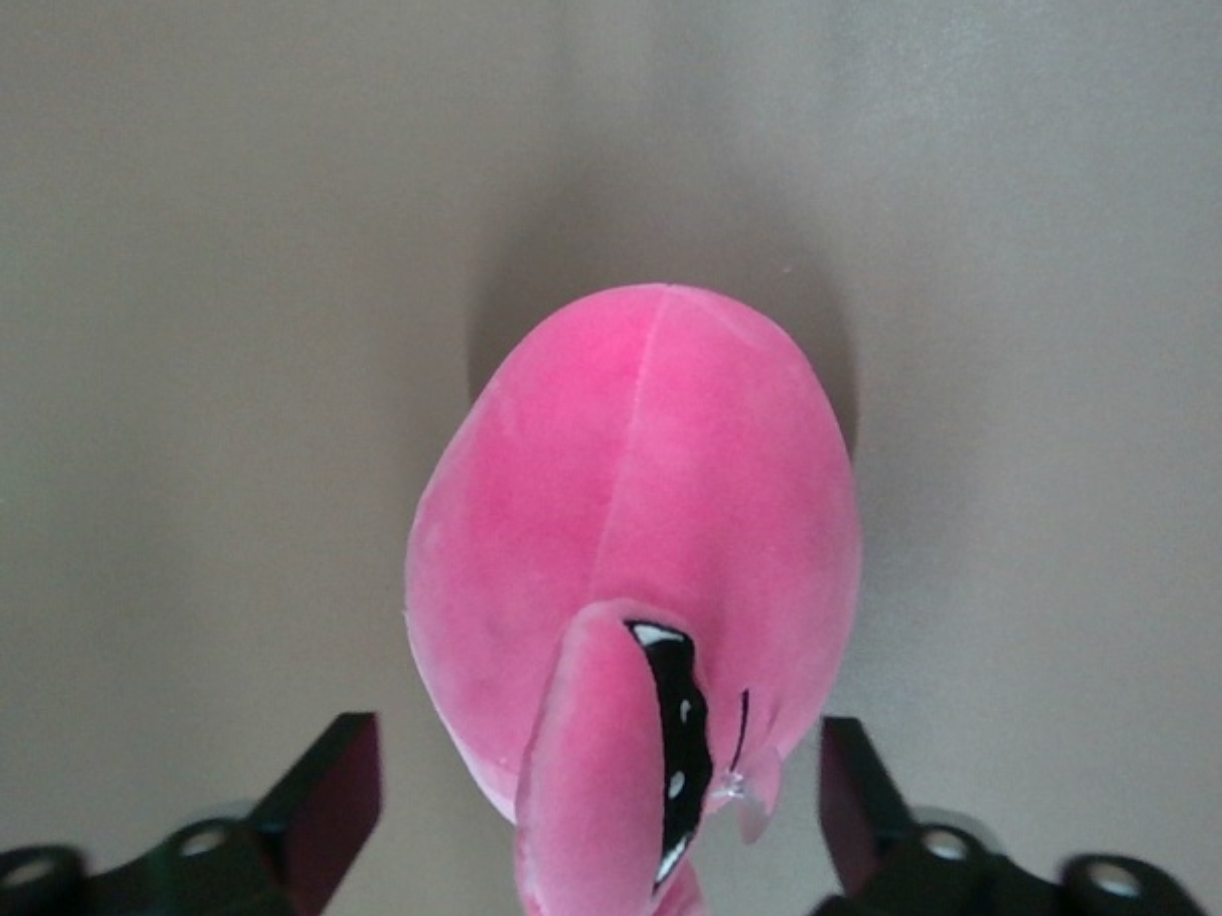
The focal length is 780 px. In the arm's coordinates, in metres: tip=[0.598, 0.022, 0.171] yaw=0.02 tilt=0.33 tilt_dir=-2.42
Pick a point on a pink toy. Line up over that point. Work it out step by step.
Pink toy: pixel (633, 550)
Going straight down, the gripper lands at: (601, 768)
Gap right in the picture ≈ 0.001 m
Gap up in the picture ≈ 0.040 m
Picture right, in the arm's axes = (cos(yaw), sin(yaw)) = (cos(0.02), sin(0.02)) = (1.000, 0.020)
Picture up, in the arm's axes = (-sin(yaw), cos(yaw)) = (-0.020, 1.000)
Move = gap right × picture right + gap up × picture up = 0.001 × (1.000, 0.020) + 0.040 × (-0.020, 1.000) = (0.000, 0.040) m
Goal = tip + move = (0.598, 0.022) + (0.000, 0.040) = (0.598, 0.062) m
Distance to move = √(0.000² + 0.040²) = 0.040 m
Lined up before the move (within 0.02 m)? 0.040 ≥ 0.02, so no
